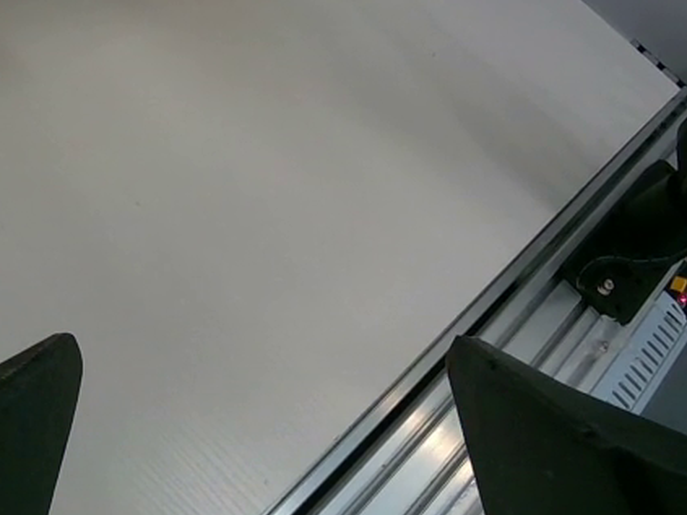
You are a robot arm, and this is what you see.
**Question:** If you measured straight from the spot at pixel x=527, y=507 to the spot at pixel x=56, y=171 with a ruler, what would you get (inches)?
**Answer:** 16.2 inches.

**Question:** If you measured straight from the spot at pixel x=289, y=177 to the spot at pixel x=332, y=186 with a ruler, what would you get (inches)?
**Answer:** 1.4 inches.

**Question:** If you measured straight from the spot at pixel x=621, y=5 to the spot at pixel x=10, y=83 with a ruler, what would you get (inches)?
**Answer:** 27.7 inches.

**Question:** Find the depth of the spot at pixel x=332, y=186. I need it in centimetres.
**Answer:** 51.0 centimetres.

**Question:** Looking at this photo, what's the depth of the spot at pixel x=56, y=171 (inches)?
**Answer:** 17.0 inches.

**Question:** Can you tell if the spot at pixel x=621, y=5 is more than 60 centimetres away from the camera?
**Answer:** Yes.

